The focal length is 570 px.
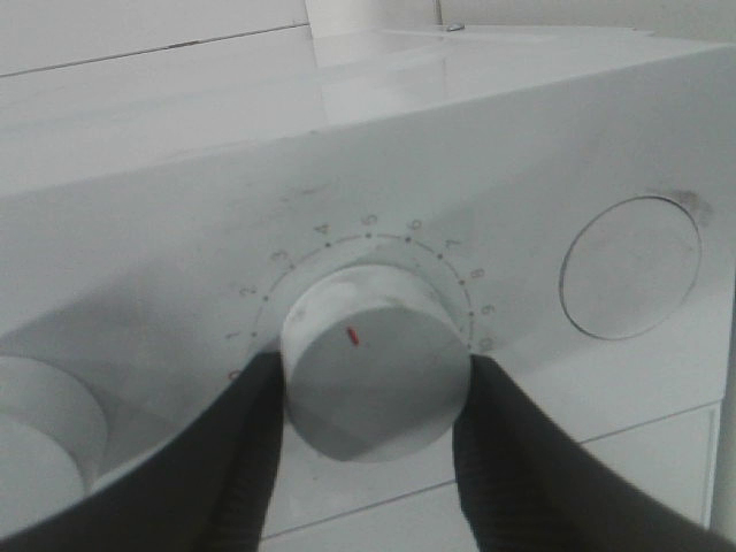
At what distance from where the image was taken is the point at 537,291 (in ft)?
0.40

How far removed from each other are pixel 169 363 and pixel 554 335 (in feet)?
0.27

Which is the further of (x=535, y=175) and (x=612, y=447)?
(x=612, y=447)

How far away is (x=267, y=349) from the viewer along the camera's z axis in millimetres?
116

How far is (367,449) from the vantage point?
0.362ft

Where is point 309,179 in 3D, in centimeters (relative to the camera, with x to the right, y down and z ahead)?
(-1.1, -1.4, 10.5)

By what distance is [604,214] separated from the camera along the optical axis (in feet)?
0.39

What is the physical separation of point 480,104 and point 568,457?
0.205ft

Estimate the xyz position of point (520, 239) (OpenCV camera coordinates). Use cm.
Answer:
(3.1, -0.3, 11.7)

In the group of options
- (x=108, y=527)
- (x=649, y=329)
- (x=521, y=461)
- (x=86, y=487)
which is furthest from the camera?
(x=649, y=329)

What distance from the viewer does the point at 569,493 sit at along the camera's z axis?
75 millimetres

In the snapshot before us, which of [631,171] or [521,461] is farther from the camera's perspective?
[631,171]

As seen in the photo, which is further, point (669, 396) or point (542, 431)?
point (669, 396)

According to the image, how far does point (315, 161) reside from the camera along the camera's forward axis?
10.4 cm

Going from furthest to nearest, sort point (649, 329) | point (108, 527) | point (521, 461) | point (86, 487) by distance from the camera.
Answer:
point (649, 329), point (86, 487), point (521, 461), point (108, 527)

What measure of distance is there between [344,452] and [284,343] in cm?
2.4

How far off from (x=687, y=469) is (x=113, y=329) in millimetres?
145

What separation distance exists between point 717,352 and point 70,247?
0.470 ft

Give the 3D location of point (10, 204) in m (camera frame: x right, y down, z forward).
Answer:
(-0.061, -0.009, 0.099)

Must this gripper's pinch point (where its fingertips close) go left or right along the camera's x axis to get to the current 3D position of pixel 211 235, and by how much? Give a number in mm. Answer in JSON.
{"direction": "left", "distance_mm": 29}

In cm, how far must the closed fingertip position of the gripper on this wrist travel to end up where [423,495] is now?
3.7

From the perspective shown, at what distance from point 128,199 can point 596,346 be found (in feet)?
0.34

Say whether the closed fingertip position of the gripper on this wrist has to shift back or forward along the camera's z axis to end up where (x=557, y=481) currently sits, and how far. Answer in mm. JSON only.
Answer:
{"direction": "back", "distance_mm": 43}

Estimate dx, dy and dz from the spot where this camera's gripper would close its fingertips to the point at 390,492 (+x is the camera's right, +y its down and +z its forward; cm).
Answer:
(0.5, 2.6, 1.9)

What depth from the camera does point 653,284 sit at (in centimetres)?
12.7

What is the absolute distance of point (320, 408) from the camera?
106 mm

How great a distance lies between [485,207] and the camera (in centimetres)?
11.3
